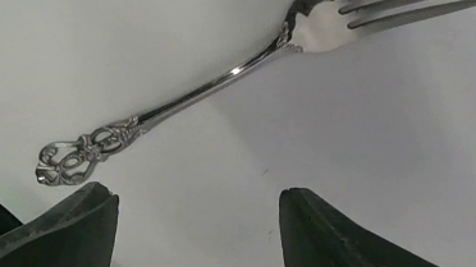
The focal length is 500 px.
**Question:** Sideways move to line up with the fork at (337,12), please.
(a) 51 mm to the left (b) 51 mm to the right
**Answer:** (b) 51 mm to the right

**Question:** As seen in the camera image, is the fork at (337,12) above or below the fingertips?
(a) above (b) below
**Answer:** (a) above

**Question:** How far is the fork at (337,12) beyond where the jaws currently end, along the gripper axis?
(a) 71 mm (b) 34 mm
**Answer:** (a) 71 mm

